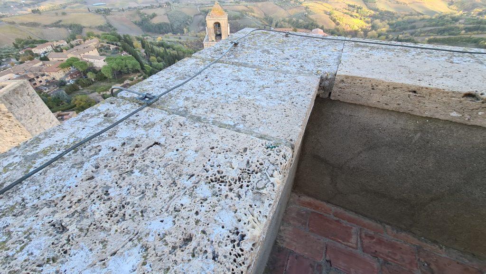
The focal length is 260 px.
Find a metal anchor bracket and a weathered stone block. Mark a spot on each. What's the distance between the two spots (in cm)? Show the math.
Metal anchor bracket: pixel (141, 97), depth: about 73.3 cm
Weathered stone block: pixel (237, 98), depth: about 73.1 cm
Gap across the image: about 27.5 cm
Depth gap = 73.3 - 73.1 = 0.2 cm
Straight-line distance = sqrt(gap across the image^2 + depth gap^2) = sqrt(27.5^2 + 0.2^2) = 27.5 cm
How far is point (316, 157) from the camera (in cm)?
93.9
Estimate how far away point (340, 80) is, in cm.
81.4
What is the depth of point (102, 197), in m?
0.50
